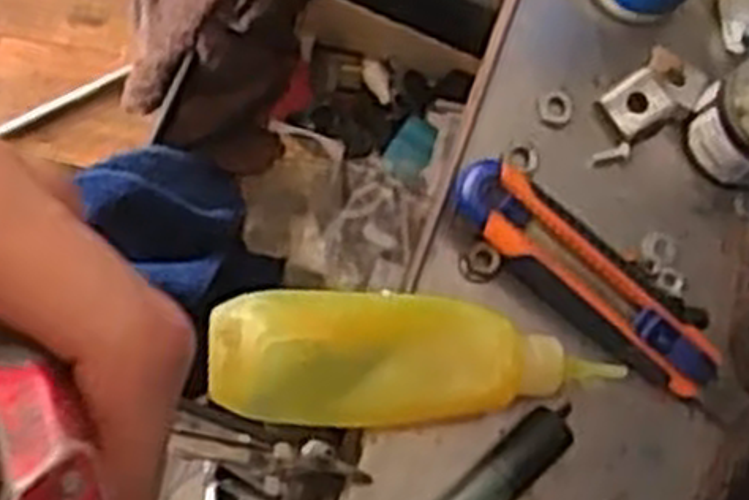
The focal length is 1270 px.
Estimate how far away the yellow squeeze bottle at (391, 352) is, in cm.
55.3
